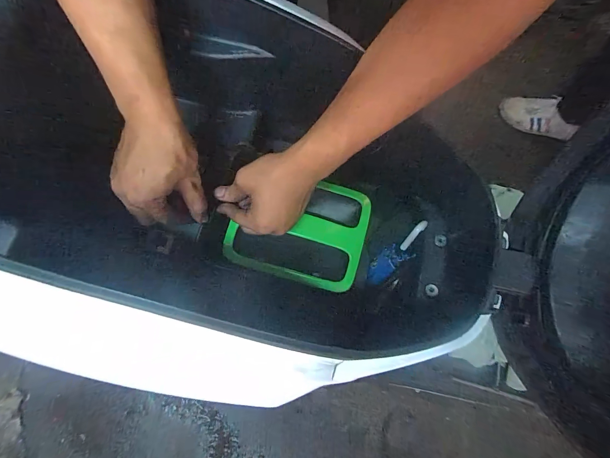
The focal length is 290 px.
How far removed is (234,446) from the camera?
81.3 cm

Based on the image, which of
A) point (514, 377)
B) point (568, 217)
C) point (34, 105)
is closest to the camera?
point (34, 105)

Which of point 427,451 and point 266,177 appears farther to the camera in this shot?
point 427,451

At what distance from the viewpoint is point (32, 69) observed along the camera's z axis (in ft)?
0.824

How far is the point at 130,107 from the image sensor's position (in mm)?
254

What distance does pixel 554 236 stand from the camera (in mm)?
338

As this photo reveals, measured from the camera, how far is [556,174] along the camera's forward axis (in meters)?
0.349

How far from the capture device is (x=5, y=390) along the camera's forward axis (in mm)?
836

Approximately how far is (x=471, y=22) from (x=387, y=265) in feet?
1.103

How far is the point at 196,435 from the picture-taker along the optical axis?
820 mm

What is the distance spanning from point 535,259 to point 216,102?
17.24 inches

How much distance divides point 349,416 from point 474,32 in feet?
2.997

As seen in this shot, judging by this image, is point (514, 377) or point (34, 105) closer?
point (34, 105)

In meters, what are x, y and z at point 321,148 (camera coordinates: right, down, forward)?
(0.016, -0.079, 0.288)

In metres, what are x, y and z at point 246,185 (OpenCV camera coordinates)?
(-0.063, -0.046, 0.312)

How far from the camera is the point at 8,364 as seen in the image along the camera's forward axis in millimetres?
857

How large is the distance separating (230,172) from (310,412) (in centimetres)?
76.5

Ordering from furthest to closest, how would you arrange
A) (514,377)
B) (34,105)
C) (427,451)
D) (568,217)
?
(427,451) > (514,377) > (568,217) > (34,105)

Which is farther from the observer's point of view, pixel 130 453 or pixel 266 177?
pixel 130 453

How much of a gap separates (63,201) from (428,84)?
355 millimetres

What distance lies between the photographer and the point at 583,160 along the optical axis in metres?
0.320

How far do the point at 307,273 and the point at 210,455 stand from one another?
761 mm

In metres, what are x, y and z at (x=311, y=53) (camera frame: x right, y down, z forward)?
(0.009, -0.232, 0.383)
